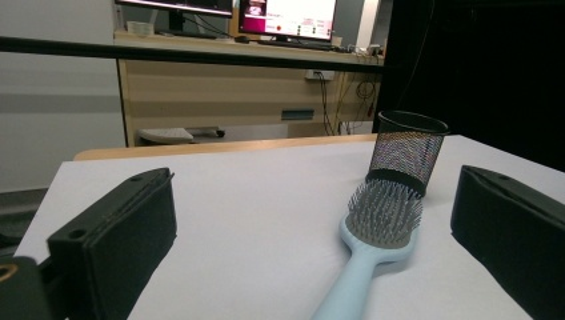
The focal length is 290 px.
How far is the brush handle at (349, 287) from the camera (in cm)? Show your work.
Real size ~ 2.4 cm
Edge pixels: (337, 280), (366, 298)
Size in the image = sqrt((366 - 337)**2 + (298 - 280)**2) = 34 px
Depth = focal length * real size / size in the image = 290 * 2.4 / 34 = 20.5 cm
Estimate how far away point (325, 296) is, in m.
0.212
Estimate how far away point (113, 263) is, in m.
0.062
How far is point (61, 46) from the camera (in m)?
0.886
